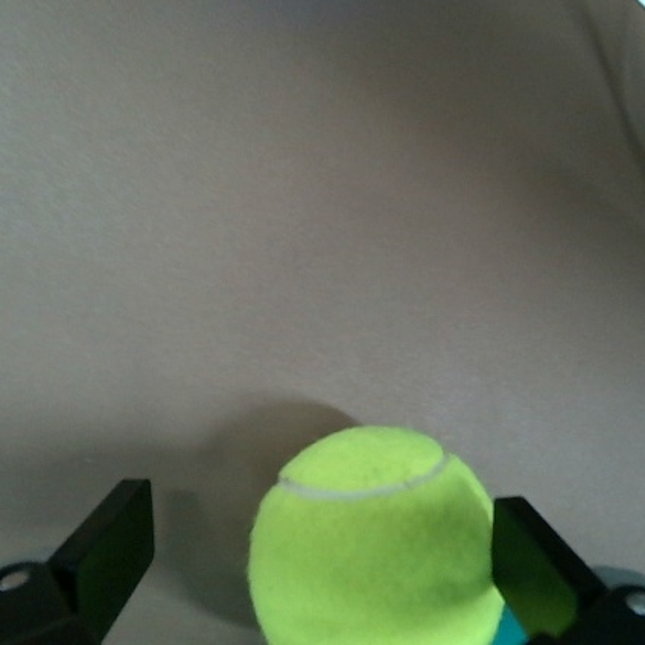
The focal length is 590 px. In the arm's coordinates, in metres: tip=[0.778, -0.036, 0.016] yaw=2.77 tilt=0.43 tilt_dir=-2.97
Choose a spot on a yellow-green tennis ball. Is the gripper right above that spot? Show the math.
Yellow-green tennis ball: pixel (370, 539)
Spot straight below the gripper: (330, 496)
Offset right in the image ~ 0.000 m
Offset up in the image ~ -0.003 m
Image right, in the arm's axes = (cos(yaw), sin(yaw)) = (cos(2.77), sin(2.77)) = (-0.932, 0.363)
Image up, in the arm's axes = (-sin(yaw), cos(yaw)) = (-0.363, -0.932)
Move = offset right * image right + offset up * image up = 0.000 * (-0.932, 0.363) + (-0.003) * (-0.363, -0.932) = (0.001, 0.003) m
New position = tip + move = (0.778, -0.036) + (0.001, 0.003) = (0.779, -0.033) m
Length of the move = sqrt(0.001**2 + 0.003**2) = 0.003 m
Lined up (within 0.02 m)? 0.003 < 0.02, so yes
